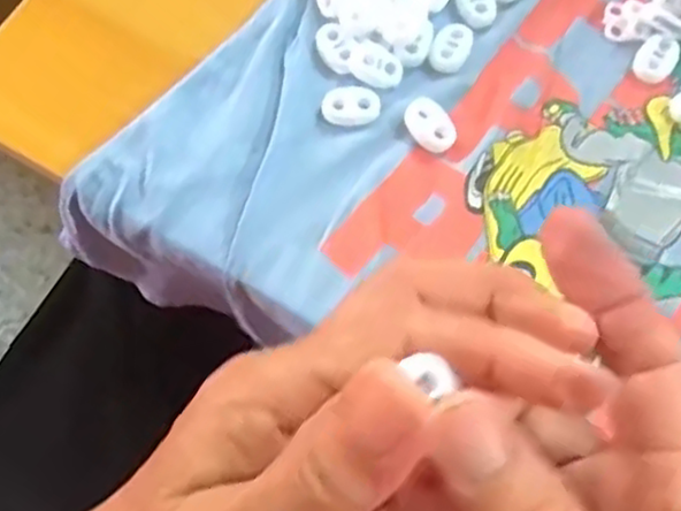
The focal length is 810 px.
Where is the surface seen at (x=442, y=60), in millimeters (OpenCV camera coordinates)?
(41, -79, 329)

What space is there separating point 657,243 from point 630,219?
13 mm

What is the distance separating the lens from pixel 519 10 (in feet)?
1.121

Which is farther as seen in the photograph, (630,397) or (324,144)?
(324,144)

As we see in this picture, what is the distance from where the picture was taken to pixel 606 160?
32.2 centimetres

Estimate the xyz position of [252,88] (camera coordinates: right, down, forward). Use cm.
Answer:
(-3.5, -6.7, 32.5)

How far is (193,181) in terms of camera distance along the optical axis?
1.012 feet

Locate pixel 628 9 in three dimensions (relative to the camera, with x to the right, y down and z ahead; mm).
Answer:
(120, -103, 343)

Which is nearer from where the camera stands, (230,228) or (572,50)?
(230,228)

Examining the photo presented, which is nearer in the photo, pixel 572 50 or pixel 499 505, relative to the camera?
pixel 499 505

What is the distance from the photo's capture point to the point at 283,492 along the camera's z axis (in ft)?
0.542

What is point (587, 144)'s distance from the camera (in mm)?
324

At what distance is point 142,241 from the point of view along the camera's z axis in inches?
12.16

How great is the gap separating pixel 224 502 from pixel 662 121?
24.4cm

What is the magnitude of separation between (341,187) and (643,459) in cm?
15.8

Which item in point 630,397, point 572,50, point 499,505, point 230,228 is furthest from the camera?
point 572,50

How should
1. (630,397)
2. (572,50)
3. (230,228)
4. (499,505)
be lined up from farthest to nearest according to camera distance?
(572,50) > (230,228) > (630,397) > (499,505)

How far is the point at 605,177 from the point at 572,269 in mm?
126

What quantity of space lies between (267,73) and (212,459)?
0.619 feet

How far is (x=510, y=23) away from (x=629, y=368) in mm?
185

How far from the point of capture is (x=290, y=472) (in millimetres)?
166

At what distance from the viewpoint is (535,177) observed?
12.51 inches

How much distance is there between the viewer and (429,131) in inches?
12.54
